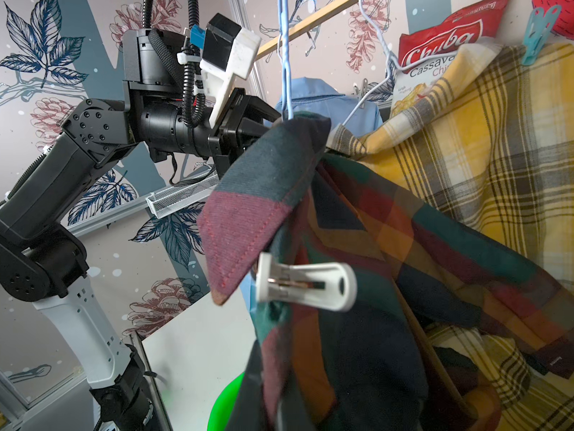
range to the spot at (179, 367) ... 23.5in
depth reading for the spot at (83, 237) ... 25.1in
the spot at (83, 237) to the spot at (378, 153) dist ... 30.6in
the spot at (378, 153) depth ... 14.8in
closer to viewer the spot at (478, 133) vs the spot at (256, 265) ... The spot at (256, 265)
the spot at (409, 156) distance from lens ... 14.8in
the spot at (461, 133) distance from lens ... 14.3in
distance between the spot at (478, 133) and the spot at (461, 133) ... 0.9in
